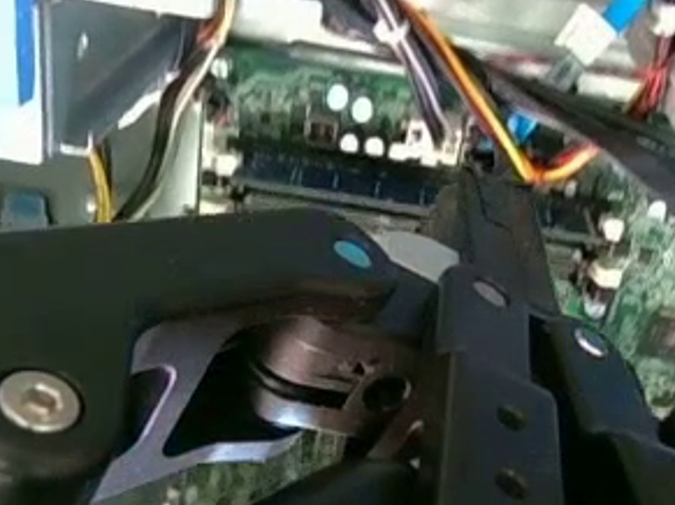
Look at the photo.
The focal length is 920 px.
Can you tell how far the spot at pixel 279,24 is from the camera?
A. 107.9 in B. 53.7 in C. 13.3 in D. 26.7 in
C.

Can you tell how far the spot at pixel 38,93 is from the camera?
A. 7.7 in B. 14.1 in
A.

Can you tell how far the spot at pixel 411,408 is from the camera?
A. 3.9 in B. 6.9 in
A.

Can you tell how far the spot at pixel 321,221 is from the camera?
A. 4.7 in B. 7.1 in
A.

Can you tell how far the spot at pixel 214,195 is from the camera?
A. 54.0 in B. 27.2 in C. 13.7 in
C.

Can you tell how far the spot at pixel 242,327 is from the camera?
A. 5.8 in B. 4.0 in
B.

